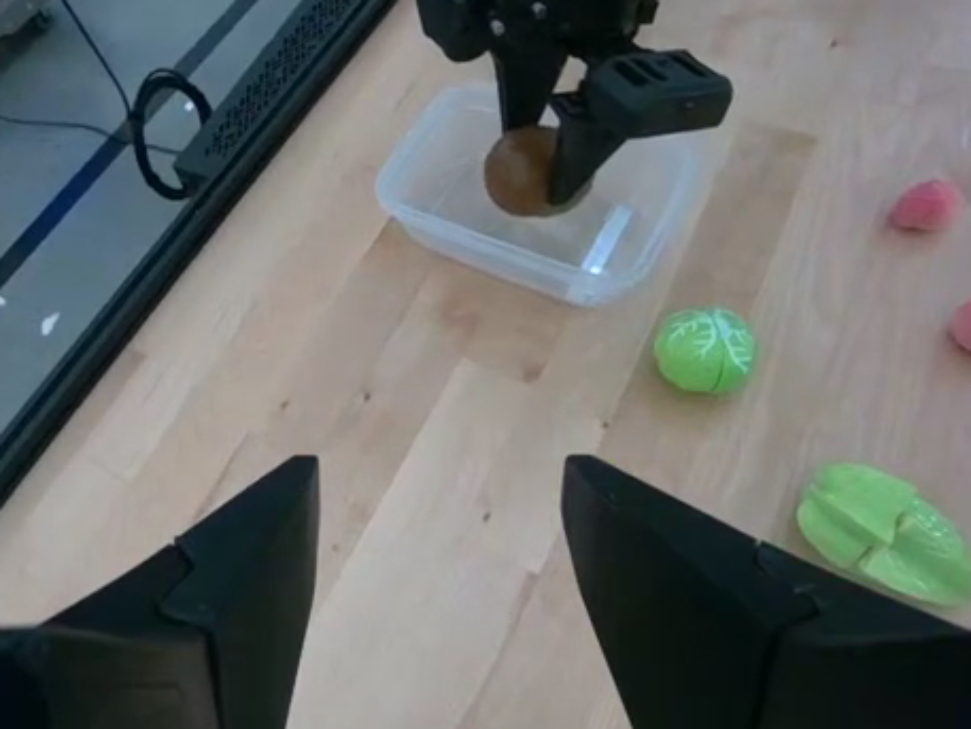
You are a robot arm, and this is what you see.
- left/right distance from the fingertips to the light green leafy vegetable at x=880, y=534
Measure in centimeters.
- 21 centimeters right
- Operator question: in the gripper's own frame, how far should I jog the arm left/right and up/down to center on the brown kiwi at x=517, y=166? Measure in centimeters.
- 6 centimeters right, 3 centimeters up
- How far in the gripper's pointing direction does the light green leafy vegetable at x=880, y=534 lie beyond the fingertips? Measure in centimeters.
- 16 centimeters
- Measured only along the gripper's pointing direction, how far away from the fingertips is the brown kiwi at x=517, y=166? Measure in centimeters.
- 30 centimeters
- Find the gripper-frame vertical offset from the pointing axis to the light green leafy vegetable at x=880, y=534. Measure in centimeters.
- 11 centimeters down
